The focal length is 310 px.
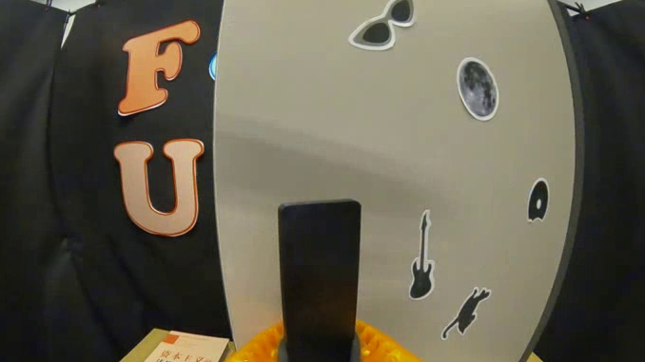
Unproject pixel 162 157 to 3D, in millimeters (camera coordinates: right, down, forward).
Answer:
(-381, -69, 674)

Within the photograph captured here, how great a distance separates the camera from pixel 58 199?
2.110 feet

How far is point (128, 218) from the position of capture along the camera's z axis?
0.672 metres

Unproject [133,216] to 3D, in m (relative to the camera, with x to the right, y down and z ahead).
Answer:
(-0.469, 0.095, 0.670)

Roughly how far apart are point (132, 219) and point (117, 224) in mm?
55

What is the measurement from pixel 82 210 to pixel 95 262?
16.8 centimetres

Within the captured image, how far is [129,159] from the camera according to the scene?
2.187 ft

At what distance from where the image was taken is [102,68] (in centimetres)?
66.9

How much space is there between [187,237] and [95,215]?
28.5 centimetres

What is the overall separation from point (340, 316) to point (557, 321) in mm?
1063

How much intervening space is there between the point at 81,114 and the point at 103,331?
730 millimetres

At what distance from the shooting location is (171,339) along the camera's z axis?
153mm

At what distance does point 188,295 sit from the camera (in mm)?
685

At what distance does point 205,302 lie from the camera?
0.688m

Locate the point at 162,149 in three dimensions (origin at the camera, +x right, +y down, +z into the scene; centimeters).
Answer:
(-38.3, -9.0, 67.6)

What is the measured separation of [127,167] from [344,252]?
74.2cm

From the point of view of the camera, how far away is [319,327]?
11.5cm

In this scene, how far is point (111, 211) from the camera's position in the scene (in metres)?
0.668
